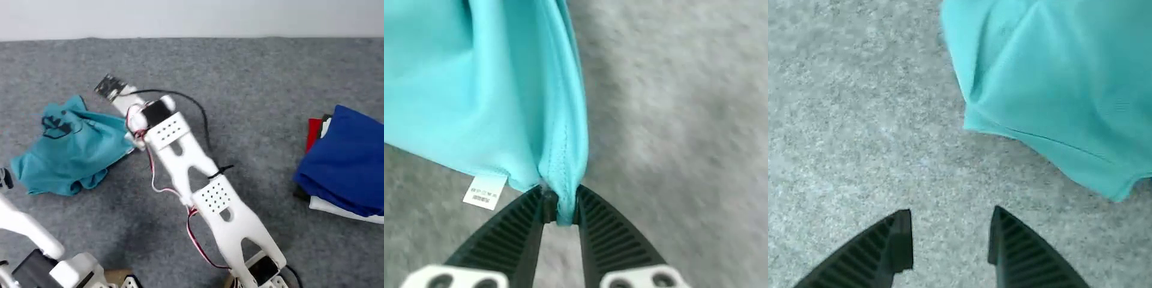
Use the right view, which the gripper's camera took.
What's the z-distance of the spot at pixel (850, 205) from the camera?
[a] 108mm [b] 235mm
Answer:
b
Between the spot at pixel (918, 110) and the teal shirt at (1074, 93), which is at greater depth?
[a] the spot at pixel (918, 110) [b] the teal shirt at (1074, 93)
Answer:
a
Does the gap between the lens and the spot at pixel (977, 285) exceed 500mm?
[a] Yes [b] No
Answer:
b
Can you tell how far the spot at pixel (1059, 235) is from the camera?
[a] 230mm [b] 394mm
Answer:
a
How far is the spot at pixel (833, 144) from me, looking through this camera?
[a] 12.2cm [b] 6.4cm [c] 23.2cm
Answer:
c
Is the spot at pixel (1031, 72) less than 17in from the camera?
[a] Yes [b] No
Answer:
a
